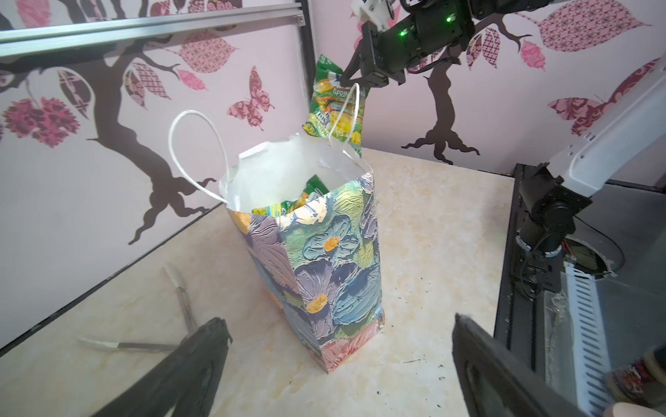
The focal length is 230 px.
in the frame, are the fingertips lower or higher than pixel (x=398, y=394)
Higher
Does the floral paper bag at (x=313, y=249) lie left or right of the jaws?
Left
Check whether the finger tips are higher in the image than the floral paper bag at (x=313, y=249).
No
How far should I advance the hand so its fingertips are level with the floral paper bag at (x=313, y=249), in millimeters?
Around 129 millimeters
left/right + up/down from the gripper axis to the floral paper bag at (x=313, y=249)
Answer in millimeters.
22 millimeters left, then 62 millimeters down
